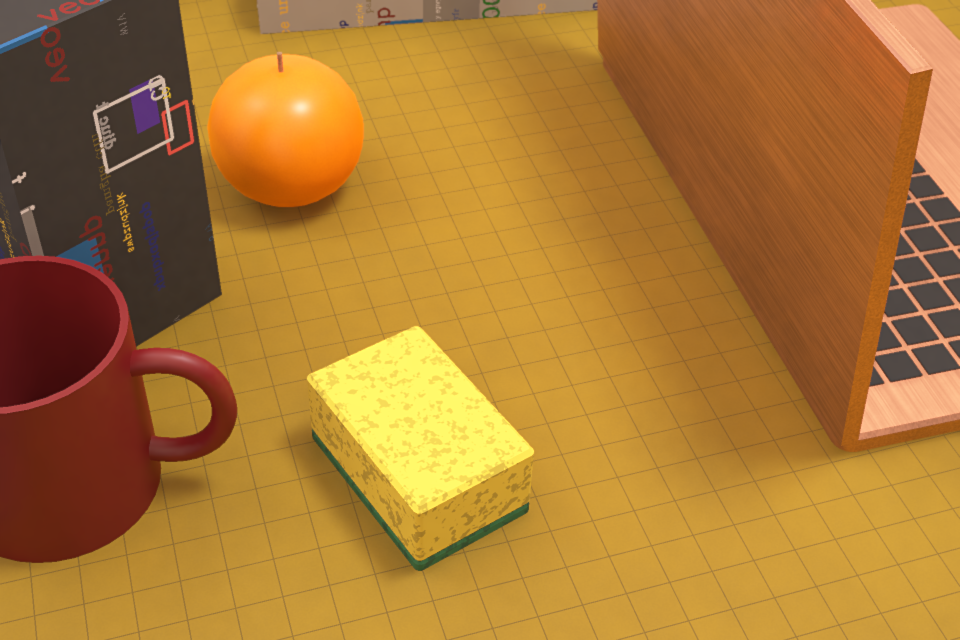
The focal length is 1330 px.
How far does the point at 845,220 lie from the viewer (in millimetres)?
506

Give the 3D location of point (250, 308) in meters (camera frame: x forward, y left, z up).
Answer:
(0.630, 0.109, 0.005)

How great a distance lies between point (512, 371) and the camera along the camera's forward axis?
60.6 centimetres

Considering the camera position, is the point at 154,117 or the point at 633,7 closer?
the point at 154,117

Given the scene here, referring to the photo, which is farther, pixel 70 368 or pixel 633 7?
pixel 633 7

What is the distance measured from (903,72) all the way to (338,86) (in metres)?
0.305

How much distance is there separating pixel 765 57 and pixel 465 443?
199 millimetres

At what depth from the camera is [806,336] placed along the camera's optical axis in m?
0.575

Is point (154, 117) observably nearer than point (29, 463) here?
No

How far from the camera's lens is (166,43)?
53.0 centimetres

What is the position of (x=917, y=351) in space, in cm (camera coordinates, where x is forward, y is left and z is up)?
(60.4, -19.9, -1.4)

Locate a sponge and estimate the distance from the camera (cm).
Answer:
(420, 446), 52.0 cm

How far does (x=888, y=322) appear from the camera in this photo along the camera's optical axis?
0.618m

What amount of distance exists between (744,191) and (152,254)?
267 mm

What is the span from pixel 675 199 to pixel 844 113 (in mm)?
216

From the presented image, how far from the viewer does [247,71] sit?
25.58 inches

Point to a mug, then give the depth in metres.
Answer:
(88, 429), 0.487 metres

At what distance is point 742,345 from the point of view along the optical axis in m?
0.622

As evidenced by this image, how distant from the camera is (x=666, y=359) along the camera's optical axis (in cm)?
61.4
